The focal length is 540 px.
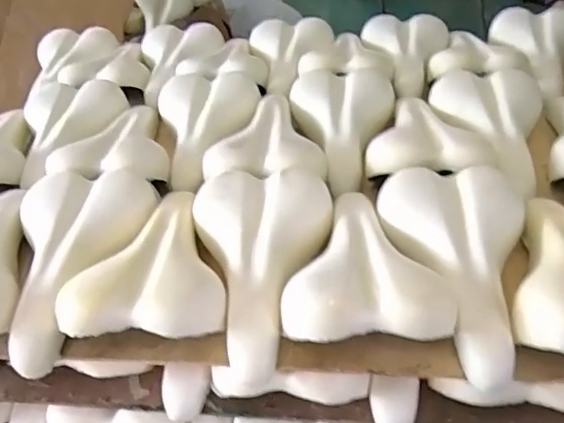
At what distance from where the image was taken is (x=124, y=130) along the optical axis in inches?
31.63

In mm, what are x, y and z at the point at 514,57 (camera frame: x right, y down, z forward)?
(367, -243, 860)

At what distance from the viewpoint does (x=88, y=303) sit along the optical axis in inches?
20.02

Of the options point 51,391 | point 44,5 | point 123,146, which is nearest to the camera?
point 51,391

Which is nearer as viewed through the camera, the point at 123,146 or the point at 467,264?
the point at 467,264

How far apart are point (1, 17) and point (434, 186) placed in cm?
164.2

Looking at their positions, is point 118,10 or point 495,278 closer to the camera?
point 495,278

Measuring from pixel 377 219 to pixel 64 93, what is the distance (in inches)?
22.73

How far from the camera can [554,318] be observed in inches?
18.79

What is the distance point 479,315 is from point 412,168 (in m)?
0.207

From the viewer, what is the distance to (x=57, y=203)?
0.646 m

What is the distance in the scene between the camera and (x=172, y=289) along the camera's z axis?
510 mm

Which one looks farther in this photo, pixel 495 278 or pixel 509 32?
pixel 509 32

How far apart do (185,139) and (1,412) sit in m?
0.413

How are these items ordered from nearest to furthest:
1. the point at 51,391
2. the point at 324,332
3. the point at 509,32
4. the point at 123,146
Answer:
the point at 324,332 < the point at 51,391 < the point at 123,146 < the point at 509,32

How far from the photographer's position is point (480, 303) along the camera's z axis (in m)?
0.505

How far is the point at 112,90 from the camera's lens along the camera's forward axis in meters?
0.908

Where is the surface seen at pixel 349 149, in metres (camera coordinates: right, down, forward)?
(0.092, -0.084, 0.740)

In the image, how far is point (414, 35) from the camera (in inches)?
38.25

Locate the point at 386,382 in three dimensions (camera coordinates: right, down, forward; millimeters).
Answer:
(108, 178, 564)

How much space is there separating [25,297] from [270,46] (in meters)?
0.680

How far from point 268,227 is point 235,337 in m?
0.130

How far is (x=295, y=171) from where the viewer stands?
64.7 centimetres
